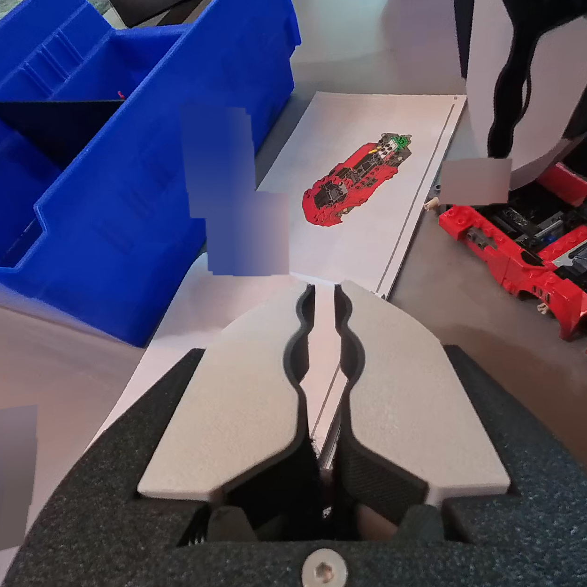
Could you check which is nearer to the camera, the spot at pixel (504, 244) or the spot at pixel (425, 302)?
The spot at pixel (504, 244)
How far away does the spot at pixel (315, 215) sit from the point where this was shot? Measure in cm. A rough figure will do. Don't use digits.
Twenty-six centimetres
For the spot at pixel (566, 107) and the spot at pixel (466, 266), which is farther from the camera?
The spot at pixel (466, 266)
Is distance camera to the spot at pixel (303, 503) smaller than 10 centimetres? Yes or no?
No
